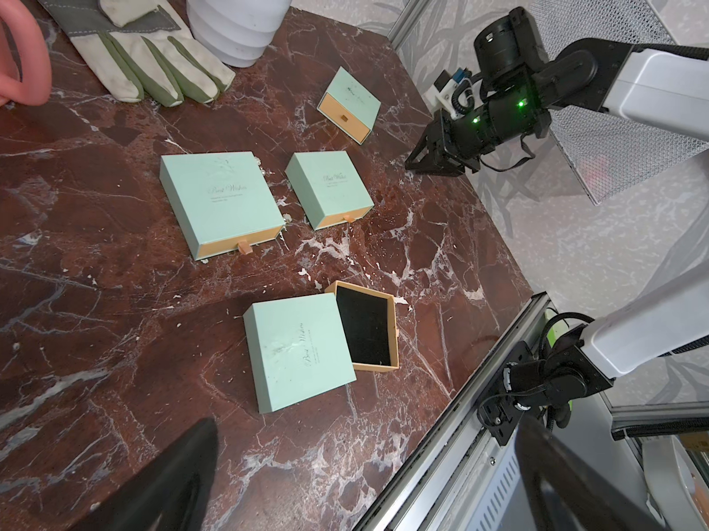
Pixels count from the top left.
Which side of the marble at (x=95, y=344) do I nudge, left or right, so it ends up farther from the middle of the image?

Right.

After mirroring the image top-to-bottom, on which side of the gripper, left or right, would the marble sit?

Left.

